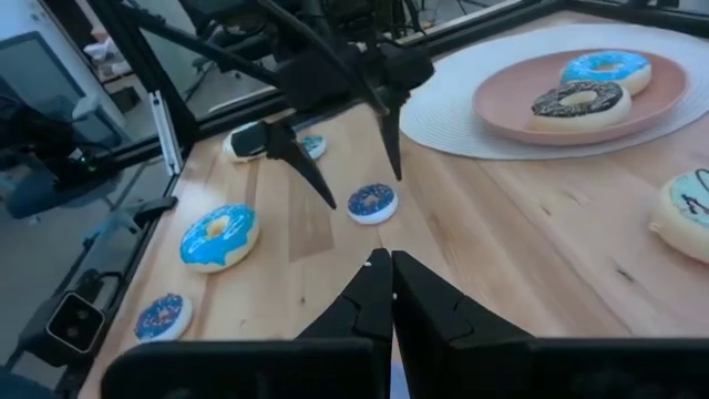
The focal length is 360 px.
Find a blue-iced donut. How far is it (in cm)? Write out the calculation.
Position in the image: (372, 203)
Edges: (348, 204), (397, 204)
Apparent span = 397 − 348 = 49 px
Actual span ≈ 4.8 cm
Depth = focal length × actual span ÷ apparent span = 360 × 4.8 ÷ 49 = 35.3 cm
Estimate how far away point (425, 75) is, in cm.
30.0
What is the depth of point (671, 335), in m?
0.201
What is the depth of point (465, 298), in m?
0.074
